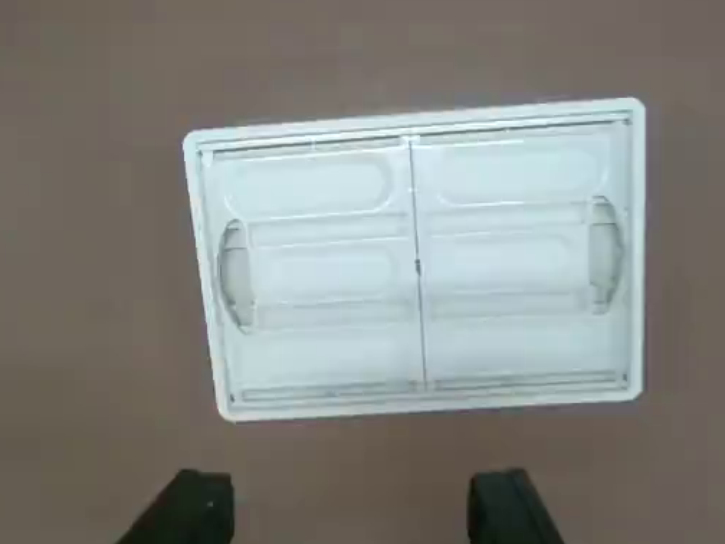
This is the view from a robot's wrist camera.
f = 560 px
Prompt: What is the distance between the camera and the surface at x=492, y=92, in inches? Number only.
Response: 21

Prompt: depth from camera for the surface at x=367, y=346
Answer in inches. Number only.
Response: 21

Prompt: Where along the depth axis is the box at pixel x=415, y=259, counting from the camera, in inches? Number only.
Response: 21

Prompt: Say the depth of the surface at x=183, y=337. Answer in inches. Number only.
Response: 23

